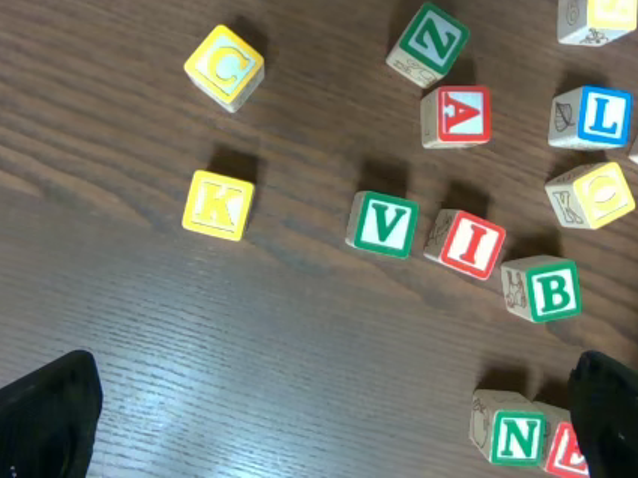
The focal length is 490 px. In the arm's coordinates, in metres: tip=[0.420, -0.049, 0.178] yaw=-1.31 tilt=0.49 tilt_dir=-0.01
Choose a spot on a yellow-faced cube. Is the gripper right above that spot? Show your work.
Yellow-faced cube: pixel (225, 63)
Going straight down, the gripper lands at: (283, 273)
Error right in the image ~ -0.031 m
Error up in the image ~ 0.109 m
Image right, in the arm's axes = (cos(yaw), sin(yaw)) = (cos(-1.31), sin(-1.31)) = (0.258, -0.966)
Image up, in the arm's axes = (-sin(yaw), cos(yaw)) = (0.966, 0.258)
Move = error right * image right + error up * image up = -0.031 * (0.258, -0.966) + 0.109 * (0.966, 0.258) = (0.097, 0.058) m
Goal = tip + move = (0.420, -0.049) + (0.097, 0.058) = (0.517, 0.009) m
Length of the move = sqrt(0.097**2 + 0.058**2) = 0.113 m
Lined up (within 0.02 m)? 0.113 >= 0.02, so no
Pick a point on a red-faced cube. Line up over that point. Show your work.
Red-faced cube: pixel (455, 107)
Going straight down, the gripper lands at: (283, 273)
Error right in the image ~ 0.087 m
Error up in the image ~ 0.091 m
Image right, in the arm's axes = (cos(yaw), sin(yaw)) = (cos(-1.31), sin(-1.31)) = (0.258, -0.966)
Image up, in the arm's axes = (-sin(yaw), cos(yaw)) = (0.966, 0.258)
Move = error right * image right + error up * image up = 0.087 * (0.258, -0.966) + 0.091 * (0.966, 0.258) = (0.110, -0.061) m
Goal = tip + move = (0.420, -0.049) + (0.110, -0.061) = (0.530, -0.110) m
Length of the move = sqrt(0.110**2 + (-0.061)**2) = 0.126 m
Lined up before moving (within 0.02 m)? 0.126 >= 0.02, so no
